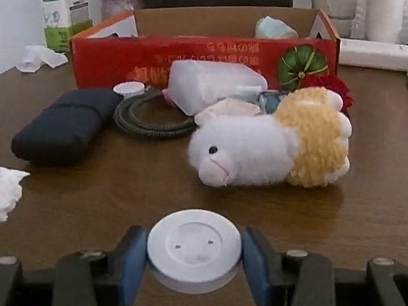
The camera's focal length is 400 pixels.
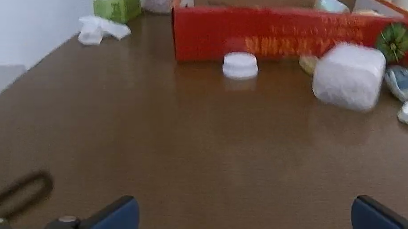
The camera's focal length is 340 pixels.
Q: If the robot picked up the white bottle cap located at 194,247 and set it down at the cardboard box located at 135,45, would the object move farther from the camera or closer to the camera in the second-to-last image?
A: farther
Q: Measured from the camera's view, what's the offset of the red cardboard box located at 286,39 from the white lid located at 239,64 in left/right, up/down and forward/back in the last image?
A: right: 5.6 cm; up: 3.6 cm; forward: 2.8 cm
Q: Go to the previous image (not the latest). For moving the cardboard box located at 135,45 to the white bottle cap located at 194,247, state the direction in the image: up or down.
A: down
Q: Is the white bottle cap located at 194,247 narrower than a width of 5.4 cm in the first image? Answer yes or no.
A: yes
